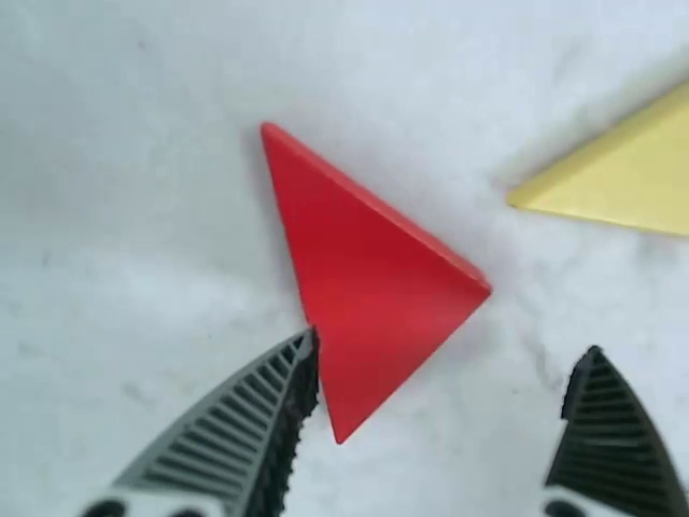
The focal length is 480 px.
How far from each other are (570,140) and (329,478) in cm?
12.6

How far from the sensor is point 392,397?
0.486ft

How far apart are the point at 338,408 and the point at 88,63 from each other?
0.349 feet

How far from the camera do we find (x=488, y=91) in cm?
10.8

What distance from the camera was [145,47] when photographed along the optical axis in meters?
0.106

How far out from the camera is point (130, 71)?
0.108 m

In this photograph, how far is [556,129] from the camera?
11.2cm

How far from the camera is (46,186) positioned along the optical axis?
120 mm

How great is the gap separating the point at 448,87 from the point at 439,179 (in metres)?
0.021

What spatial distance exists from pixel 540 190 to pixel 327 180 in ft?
0.162

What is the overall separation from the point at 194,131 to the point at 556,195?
0.085 metres

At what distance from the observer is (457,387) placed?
5.75 inches

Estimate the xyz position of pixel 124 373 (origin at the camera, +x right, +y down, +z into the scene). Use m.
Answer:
(-0.065, 0.034, 0.145)

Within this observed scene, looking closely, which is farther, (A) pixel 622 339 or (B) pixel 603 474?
(A) pixel 622 339

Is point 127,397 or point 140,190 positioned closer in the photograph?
point 140,190

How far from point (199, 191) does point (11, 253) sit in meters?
0.055

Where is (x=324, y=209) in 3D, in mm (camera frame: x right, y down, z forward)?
(-5, -12, 114)

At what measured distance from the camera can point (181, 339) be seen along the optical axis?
0.140 m

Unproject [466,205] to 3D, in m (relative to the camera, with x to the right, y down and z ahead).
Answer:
(0.030, -0.013, 0.121)

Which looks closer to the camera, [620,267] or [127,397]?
[620,267]

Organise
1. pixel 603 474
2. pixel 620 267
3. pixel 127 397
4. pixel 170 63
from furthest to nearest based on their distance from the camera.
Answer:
pixel 127 397 → pixel 620 267 → pixel 170 63 → pixel 603 474

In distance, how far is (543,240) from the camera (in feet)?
0.408

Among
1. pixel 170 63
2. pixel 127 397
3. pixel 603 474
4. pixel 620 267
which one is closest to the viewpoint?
pixel 603 474
